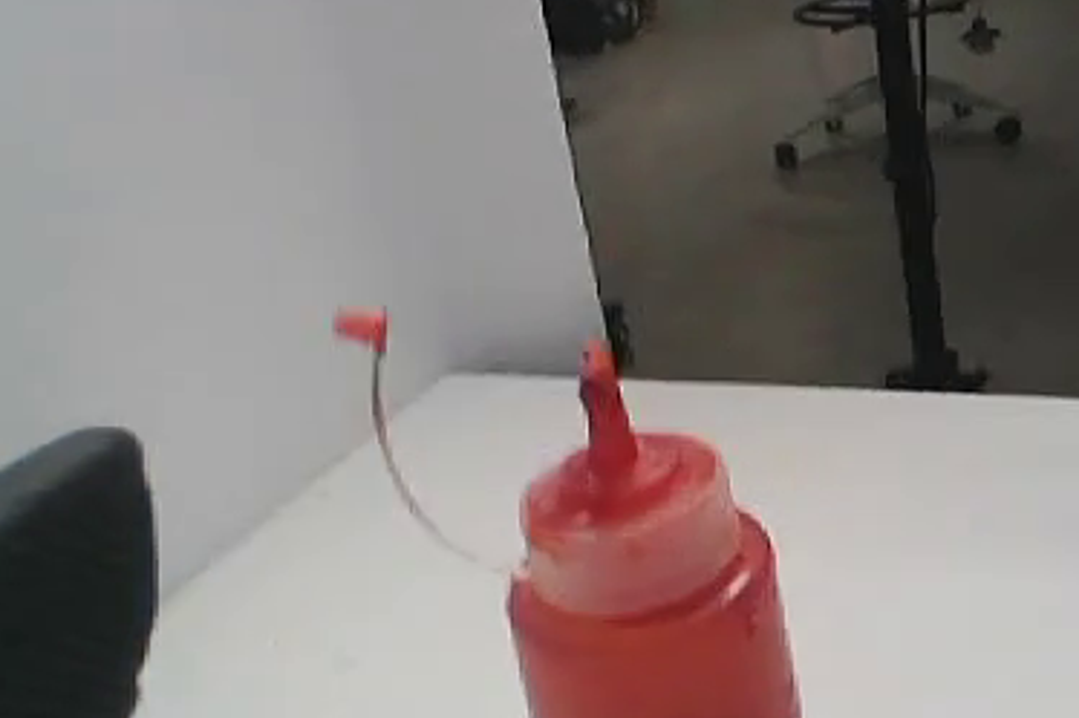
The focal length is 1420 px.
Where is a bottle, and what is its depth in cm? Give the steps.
Position in the image: (664, 707)
Opposite edges: (524, 680), (786, 634)
Span in pixels = √((786 - 524)² + (680 - 634)²) = 266 px
Real span ≈ 6.6 cm
Distance = focal length · real span / span in pixels = 1420 · 6.6 / 266 = 35.2 cm
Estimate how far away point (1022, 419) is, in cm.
73.0
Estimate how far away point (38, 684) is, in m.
0.090
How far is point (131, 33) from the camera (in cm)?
65.3
